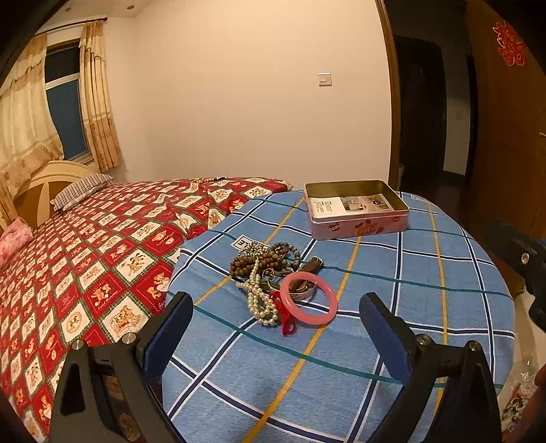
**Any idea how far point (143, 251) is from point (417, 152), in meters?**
3.101 m.

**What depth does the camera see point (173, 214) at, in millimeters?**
527 mm.

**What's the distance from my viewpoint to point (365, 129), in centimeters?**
117.8 cm.

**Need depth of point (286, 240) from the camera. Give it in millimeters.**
384 mm.

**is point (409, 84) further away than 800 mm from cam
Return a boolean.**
True

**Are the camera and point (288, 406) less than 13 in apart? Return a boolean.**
True

